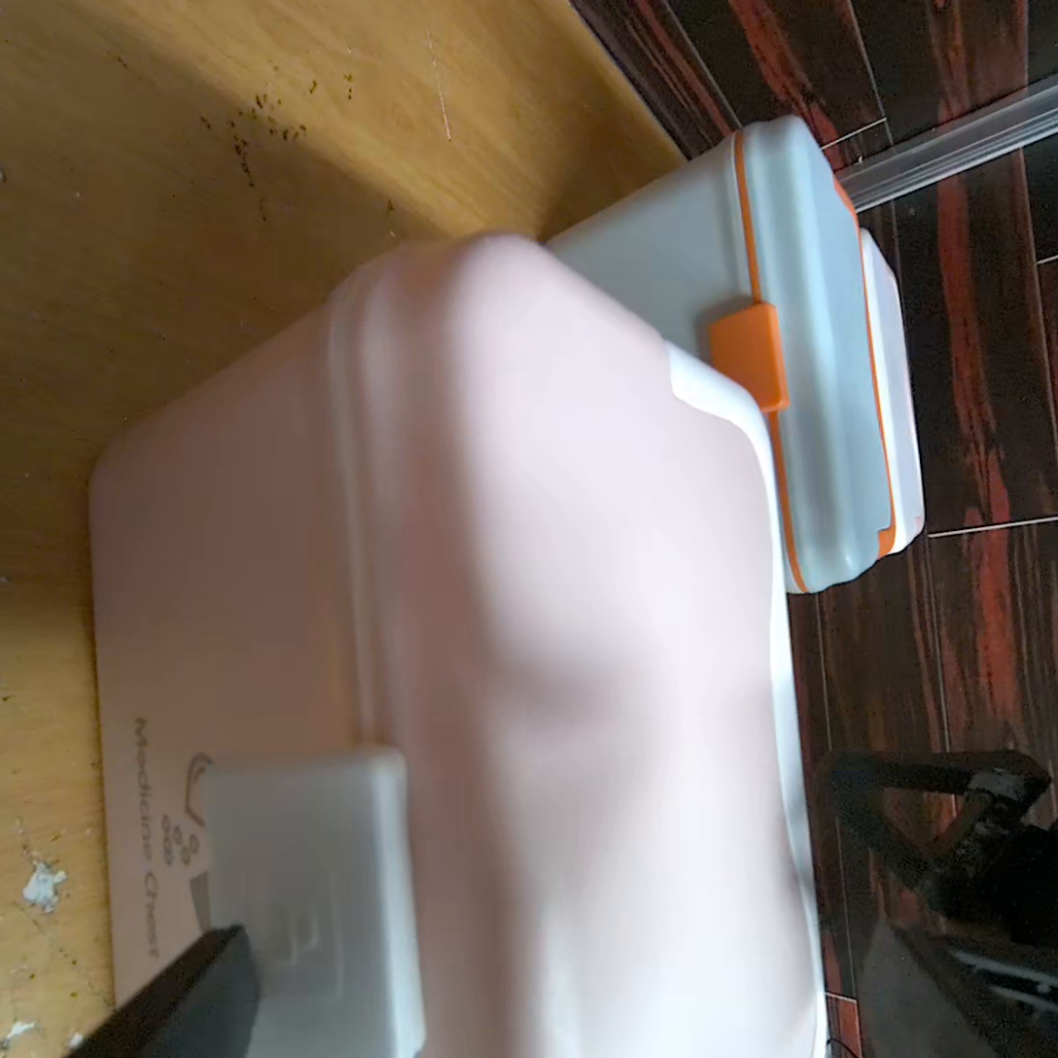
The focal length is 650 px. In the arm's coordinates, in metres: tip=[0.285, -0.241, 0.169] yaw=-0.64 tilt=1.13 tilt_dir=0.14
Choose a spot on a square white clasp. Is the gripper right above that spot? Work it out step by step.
Square white clasp: pixel (314, 909)
Spot straight below the gripper: (549, 961)
Gap right in the image ≈ -0.017 m
Gap up in the image ≈ 0.006 m
Image right, in the arm's axes = (cos(yaw), sin(yaw)) = (cos(-0.64), sin(-0.64)) = (0.802, -0.597)
Image up, in the arm's axes = (-sin(yaw), cos(yaw)) = (0.597, 0.802)
Move = gap right × image right + gap up × image up = -0.017 × (0.802, -0.597) + 0.006 × (0.597, 0.802) = (-0.010, 0.015) m
Target = tip + move = (0.285, -0.241) + (-0.010, 0.015) = (0.275, -0.226) m
Distance to move = √((-0.010)² + 0.015²) = 0.018 m
Lined up (within 0.02 m)? 0.018 < 0.02, so yes
